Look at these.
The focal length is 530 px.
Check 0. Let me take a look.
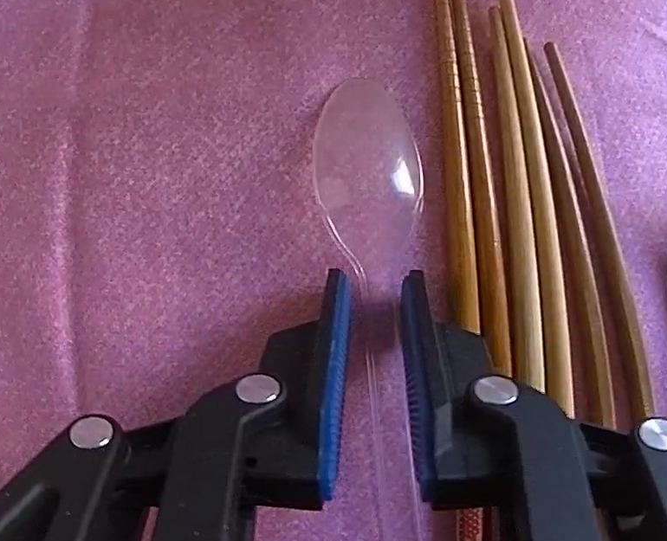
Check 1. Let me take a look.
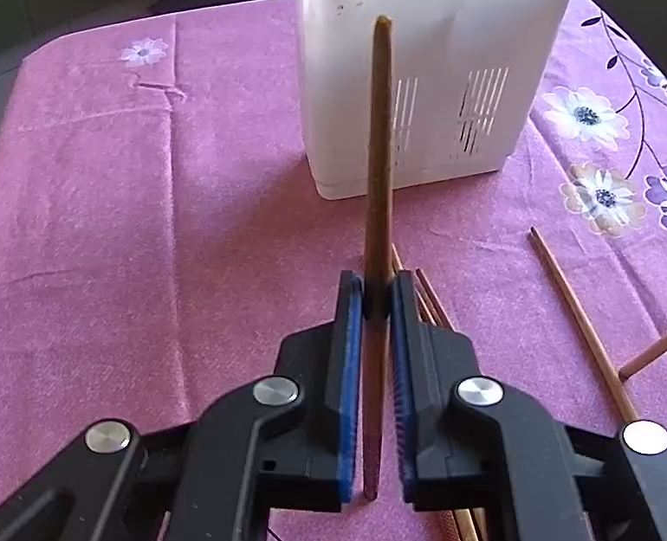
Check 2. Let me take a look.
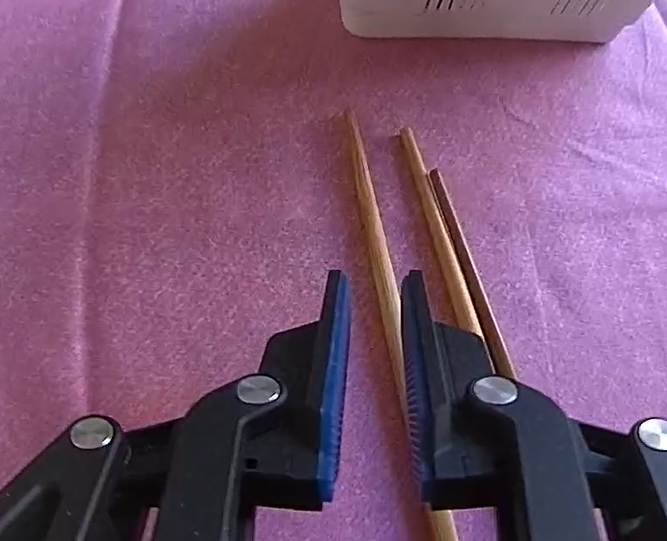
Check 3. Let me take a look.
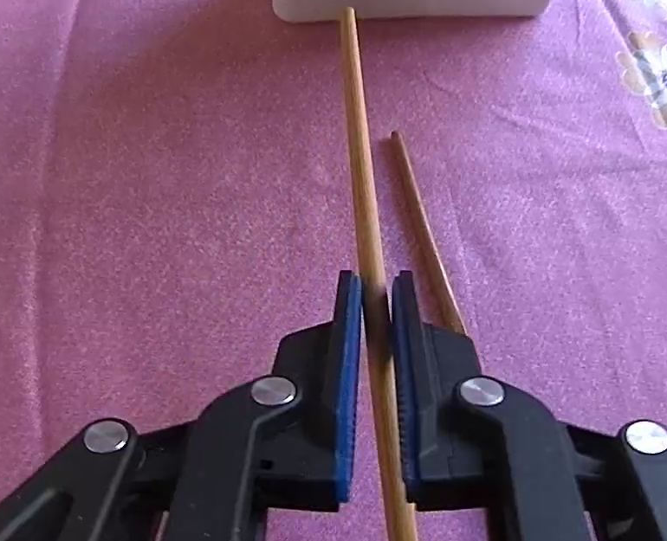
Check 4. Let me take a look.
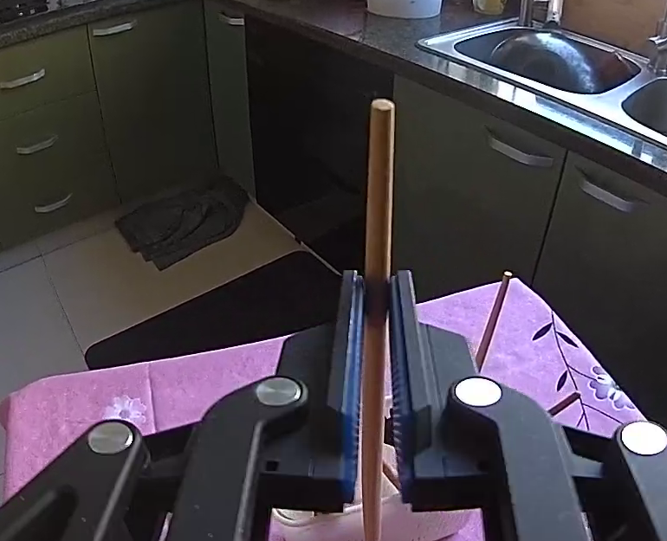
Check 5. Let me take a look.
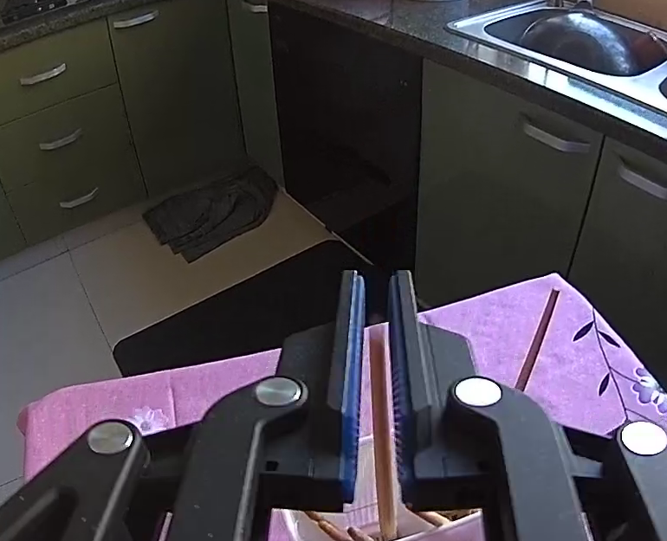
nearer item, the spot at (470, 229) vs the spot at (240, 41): the spot at (470, 229)
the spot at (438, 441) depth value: 8 cm
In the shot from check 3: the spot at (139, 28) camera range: 20 cm
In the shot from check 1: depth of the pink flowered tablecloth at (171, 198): 33 cm
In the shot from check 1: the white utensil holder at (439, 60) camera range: 24 cm
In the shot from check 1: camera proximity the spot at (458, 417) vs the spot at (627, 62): the spot at (458, 417)
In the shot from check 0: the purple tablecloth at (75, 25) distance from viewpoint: 14 cm
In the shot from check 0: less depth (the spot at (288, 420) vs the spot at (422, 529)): the spot at (288, 420)
